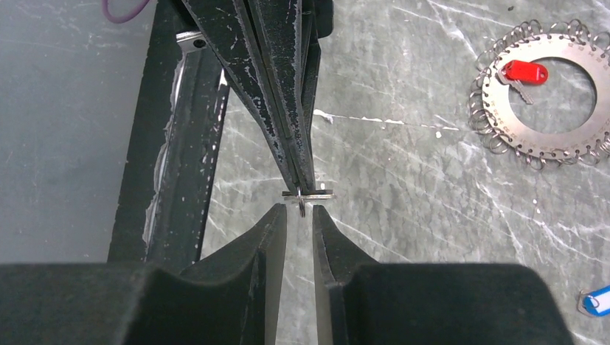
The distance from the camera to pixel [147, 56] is 42.1 centimetres.
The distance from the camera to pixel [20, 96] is 44.8 centimetres.
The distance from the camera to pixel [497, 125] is 34.5 centimetres.
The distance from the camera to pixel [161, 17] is 42.4 centimetres.
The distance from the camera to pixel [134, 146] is 41.0 centimetres.
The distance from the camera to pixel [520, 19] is 35.7 centimetres.
